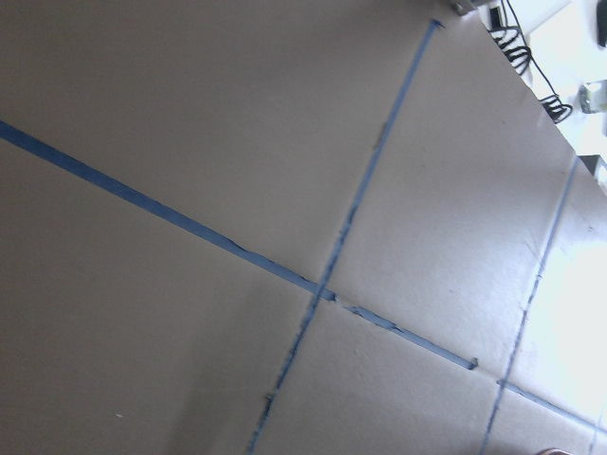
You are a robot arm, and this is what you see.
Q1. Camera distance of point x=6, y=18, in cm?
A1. 27.8cm, roughly.

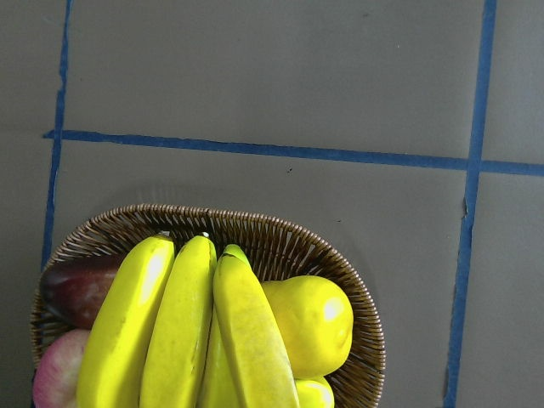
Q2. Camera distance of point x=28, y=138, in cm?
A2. 40.9cm, roughly.

